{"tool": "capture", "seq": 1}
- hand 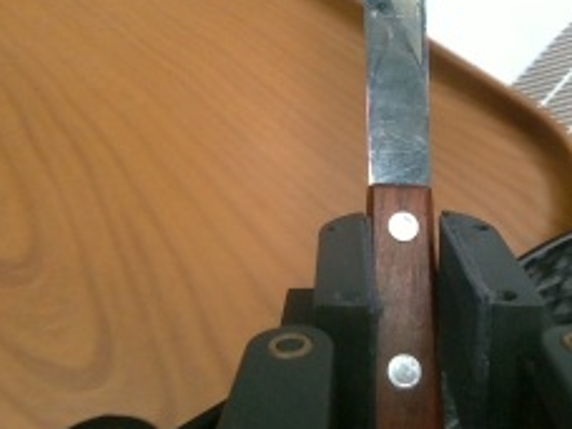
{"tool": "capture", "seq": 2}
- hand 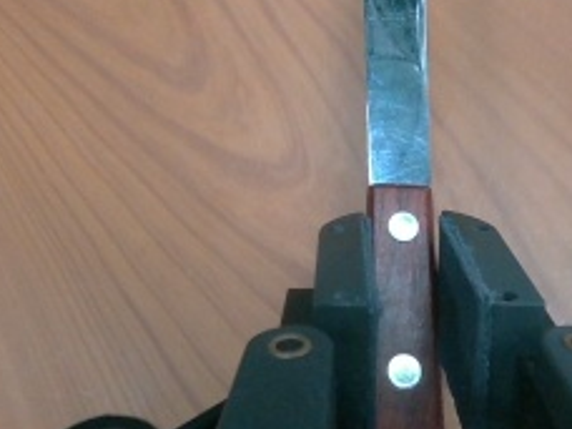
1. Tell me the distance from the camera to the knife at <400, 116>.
104 mm
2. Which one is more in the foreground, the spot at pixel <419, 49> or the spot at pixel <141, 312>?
The spot at pixel <419, 49>
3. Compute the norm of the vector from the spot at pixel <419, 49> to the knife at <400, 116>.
15 mm
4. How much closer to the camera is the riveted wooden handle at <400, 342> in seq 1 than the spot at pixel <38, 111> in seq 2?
102 mm
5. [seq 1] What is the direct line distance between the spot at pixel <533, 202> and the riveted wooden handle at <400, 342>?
91 mm
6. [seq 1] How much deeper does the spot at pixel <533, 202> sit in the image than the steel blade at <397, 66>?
48 mm
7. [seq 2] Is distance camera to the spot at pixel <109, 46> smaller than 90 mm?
Nope
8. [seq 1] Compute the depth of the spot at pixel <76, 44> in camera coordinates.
228 mm
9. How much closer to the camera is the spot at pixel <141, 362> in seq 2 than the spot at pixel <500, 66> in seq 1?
30 mm
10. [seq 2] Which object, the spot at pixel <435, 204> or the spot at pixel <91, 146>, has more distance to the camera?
The spot at pixel <91, 146>
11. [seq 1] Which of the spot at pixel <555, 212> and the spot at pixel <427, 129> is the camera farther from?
The spot at pixel <555, 212>
